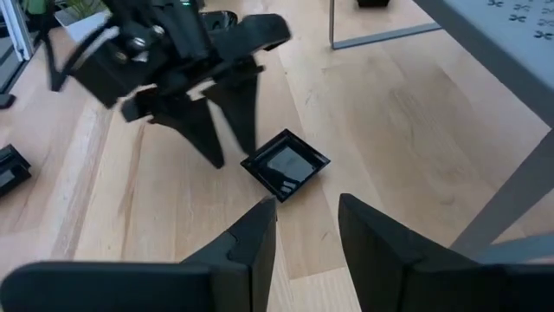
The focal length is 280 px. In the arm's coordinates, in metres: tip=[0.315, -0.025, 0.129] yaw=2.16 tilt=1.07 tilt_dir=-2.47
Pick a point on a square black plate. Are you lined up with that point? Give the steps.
Square black plate: at (286, 163)
Going straight down, the gripper lands at: (318, 295)
Gap right in the picture ≈ -0.020 m
Gap up in the picture ≈ 0.117 m
Picture right, in the arm's axes = (cos(yaw), sin(yaw)) = (cos(2.16), sin(2.16)) = (-0.556, 0.831)
Picture up, in the arm's axes = (-sin(yaw), cos(yaw)) = (-0.831, -0.556)
Move = gap right × picture right + gap up × picture up = -0.020 × (-0.556, 0.831) + 0.117 × (-0.831, -0.556) = (-0.086, -0.082) m
Goal = tip + move = (0.315, -0.025) + (-0.086, -0.082) = (0.229, -0.107) m
Distance to move = √((-0.086)² + (-0.082)²) = 0.119 m
Lined up (within 0.02 m)? 0.119 ≥ 0.02, so no
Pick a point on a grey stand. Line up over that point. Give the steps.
Grey stand: at (370, 39)
Going straight down, the gripper lands at: (318, 295)
Gap right in the picture ≈ 0.104 m
Gap up in the picture ≈ 0.334 m
Picture right, in the arm's axes = (cos(yaw), sin(yaw)) = (cos(2.16), sin(2.16)) = (-0.556, 0.831)
Picture up, in the arm's axes = (-sin(yaw), cos(yaw)) = (-0.831, -0.556)
Move = gap right × picture right + gap up × picture up = 0.104 × (-0.556, 0.831) + 0.334 × (-0.831, -0.556) = (-0.335, -0.099) m
Goal = tip + move = (0.315, -0.025) + (-0.335, -0.099) = (-0.020, -0.124) m
Distance to move = √((-0.335)² + (-0.099)²) = 0.349 m
Lined up already (within 0.02 m)? 0.349 ≥ 0.02, so no
